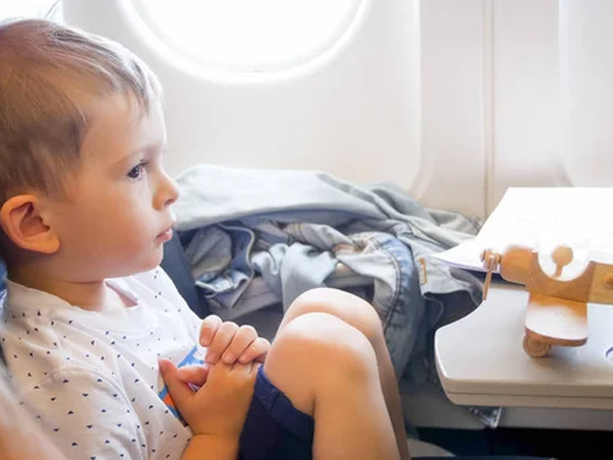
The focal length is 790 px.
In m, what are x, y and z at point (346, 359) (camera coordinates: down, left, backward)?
(0.13, -0.04, -0.79)

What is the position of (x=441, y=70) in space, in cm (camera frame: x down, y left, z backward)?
(-26, -22, -131)

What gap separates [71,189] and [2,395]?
0.32 m

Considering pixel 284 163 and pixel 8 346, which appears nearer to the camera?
pixel 8 346

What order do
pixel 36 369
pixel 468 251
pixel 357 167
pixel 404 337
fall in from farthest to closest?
1. pixel 357 167
2. pixel 404 337
3. pixel 468 251
4. pixel 36 369

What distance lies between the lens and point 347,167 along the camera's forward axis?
1465 millimetres

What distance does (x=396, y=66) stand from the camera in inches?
54.3

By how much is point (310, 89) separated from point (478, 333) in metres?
0.77

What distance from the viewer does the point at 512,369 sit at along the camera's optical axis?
2.21ft

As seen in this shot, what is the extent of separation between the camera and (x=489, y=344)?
2.37 ft

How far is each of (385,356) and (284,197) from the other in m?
0.41

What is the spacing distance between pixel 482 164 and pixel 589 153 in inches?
7.1

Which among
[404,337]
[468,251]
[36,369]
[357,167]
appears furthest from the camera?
[357,167]

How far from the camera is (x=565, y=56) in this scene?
128 centimetres

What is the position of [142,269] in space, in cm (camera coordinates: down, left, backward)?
(4, 18, -85)

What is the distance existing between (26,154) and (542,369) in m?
0.51

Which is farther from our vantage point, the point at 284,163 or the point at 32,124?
the point at 284,163

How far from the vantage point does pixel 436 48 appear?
129cm

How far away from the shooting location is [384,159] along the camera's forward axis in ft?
4.70

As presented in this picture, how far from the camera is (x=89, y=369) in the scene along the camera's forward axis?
730mm

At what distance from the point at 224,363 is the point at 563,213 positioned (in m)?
0.47

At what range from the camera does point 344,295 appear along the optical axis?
0.98 meters
